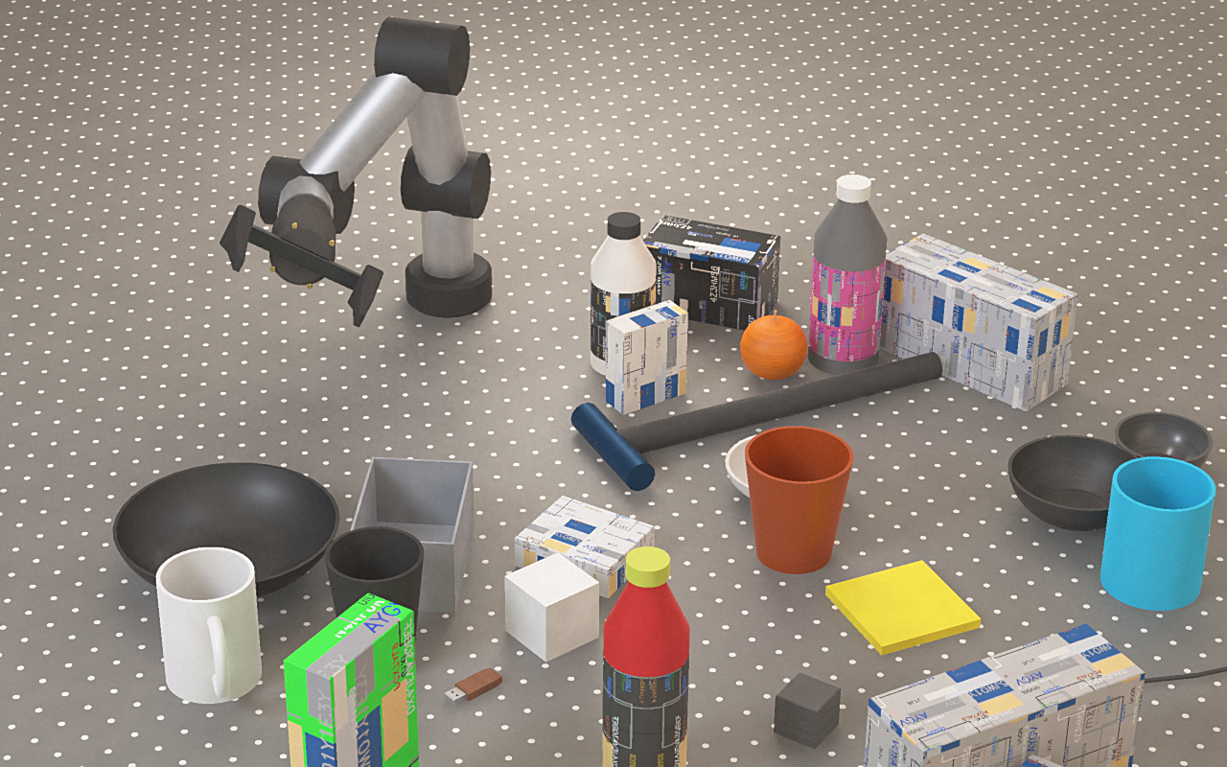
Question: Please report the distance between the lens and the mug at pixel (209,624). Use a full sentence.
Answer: The camera sees the mug at pixel (209,624) at a depth of 1.86 meters.

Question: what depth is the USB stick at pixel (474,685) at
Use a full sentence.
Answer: Along the camera's viewing axis, the USB stick at pixel (474,685) is 1.92 meters out.

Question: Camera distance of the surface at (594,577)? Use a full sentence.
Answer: From the lens, the surface at (594,577) is about 2.02 meters away.

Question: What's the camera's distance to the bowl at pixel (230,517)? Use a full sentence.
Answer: The camera sees the bowl at pixel (230,517) at a depth of 2.11 meters.

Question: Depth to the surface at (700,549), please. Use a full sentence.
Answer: Seen from the camera, the surface at (700,549) lies at a depth of 2.09 meters.

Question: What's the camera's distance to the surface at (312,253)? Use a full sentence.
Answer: From the viewpoint of this photo, the surface at (312,253) is 2.14 meters away.

